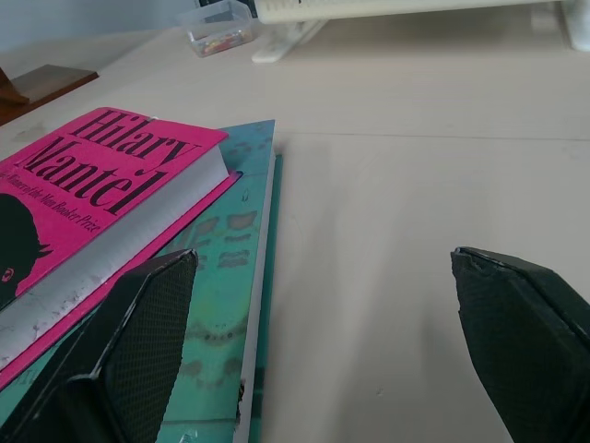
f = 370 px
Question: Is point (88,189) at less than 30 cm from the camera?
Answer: yes

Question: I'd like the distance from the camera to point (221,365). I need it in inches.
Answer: 5 in

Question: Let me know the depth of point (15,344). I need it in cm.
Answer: 15 cm

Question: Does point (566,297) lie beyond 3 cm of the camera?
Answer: yes

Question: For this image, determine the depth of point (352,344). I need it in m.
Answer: 0.16 m

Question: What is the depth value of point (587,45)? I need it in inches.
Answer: 13 in

